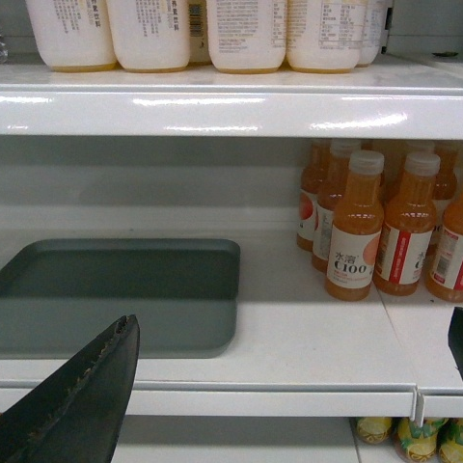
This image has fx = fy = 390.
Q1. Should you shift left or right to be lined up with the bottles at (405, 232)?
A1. right

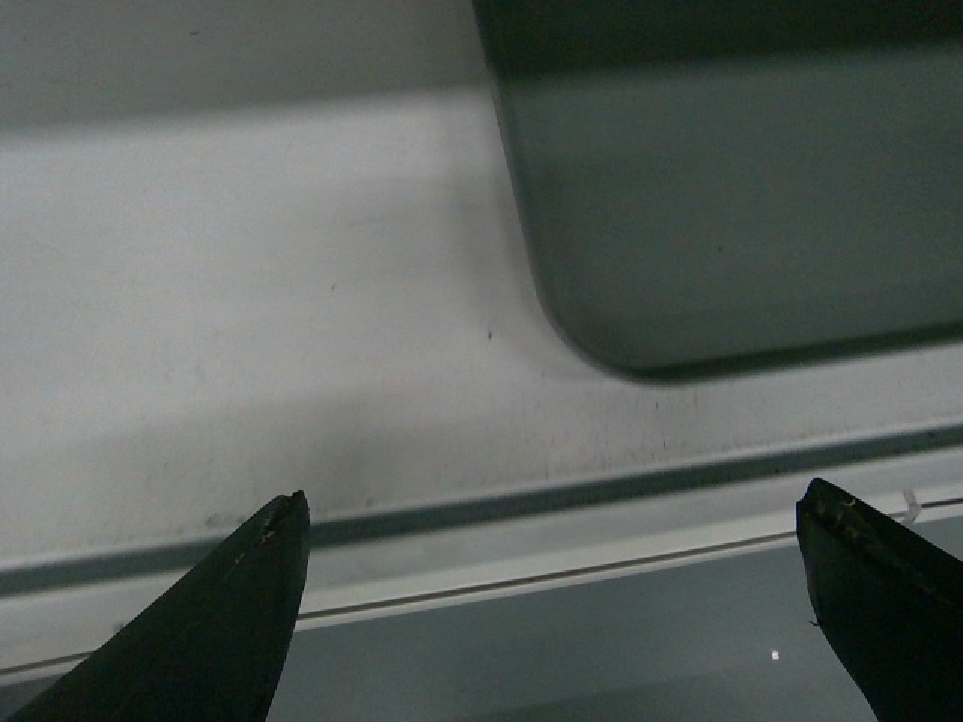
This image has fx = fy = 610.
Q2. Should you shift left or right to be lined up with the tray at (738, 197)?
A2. right

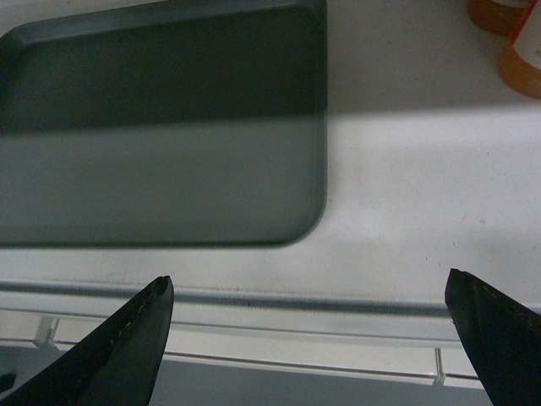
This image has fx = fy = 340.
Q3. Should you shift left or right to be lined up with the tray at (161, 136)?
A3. left

